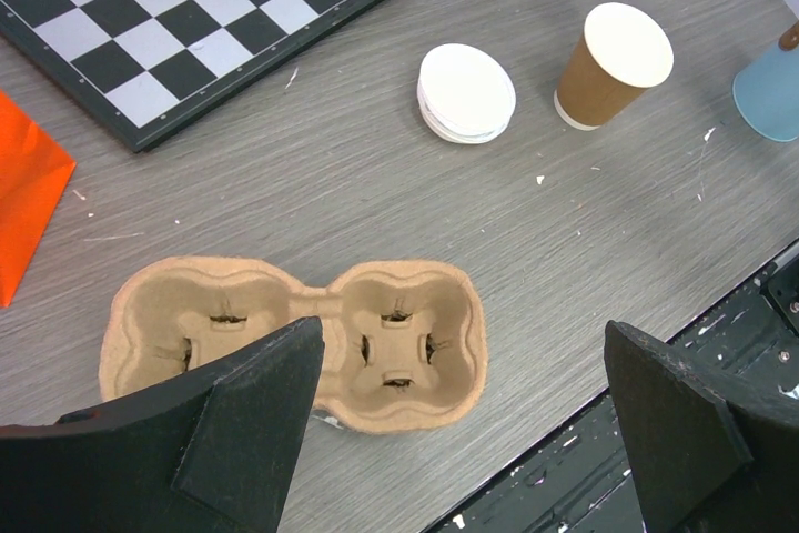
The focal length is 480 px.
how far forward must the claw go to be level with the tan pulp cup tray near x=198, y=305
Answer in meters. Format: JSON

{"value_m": 0.091}

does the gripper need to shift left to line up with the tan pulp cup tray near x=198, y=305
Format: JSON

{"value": true}

